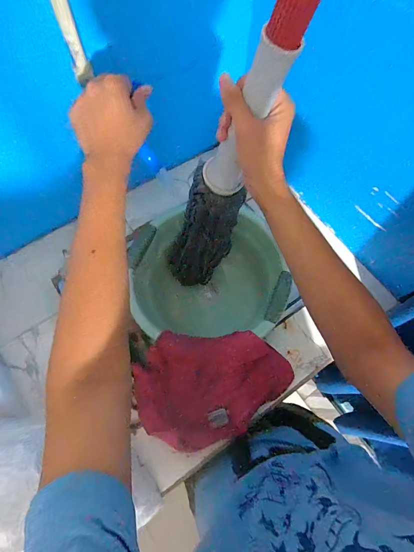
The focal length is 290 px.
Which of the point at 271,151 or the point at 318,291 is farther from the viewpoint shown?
the point at 318,291

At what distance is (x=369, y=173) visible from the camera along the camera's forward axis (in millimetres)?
555

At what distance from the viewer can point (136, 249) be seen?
2.259 feet

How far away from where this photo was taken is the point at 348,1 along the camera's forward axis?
446mm

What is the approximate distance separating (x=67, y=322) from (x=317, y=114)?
579 mm

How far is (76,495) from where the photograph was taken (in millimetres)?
200

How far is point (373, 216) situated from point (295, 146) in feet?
0.745

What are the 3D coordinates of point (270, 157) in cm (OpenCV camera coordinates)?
(6.9, -12.8, 31.6)

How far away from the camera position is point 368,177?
22.08 inches

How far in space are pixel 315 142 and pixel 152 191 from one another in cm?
38.6

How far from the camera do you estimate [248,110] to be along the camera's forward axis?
29.3cm

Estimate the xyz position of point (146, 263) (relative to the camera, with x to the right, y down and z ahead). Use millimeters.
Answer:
(-145, -30, 700)

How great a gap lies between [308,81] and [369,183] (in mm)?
222

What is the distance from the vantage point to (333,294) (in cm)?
34.3

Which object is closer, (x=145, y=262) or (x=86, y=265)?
(x=86, y=265)

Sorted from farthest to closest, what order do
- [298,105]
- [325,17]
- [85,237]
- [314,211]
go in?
[314,211], [298,105], [325,17], [85,237]

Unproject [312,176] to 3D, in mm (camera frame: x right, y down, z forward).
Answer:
(242, -228, 676)

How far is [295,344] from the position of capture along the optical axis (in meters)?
0.627

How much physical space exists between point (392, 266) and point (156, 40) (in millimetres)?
670

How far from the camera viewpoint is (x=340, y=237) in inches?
27.90

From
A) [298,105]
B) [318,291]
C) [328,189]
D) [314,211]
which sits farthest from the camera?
[314,211]

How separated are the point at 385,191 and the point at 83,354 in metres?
0.566

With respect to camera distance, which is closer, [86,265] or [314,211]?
[86,265]
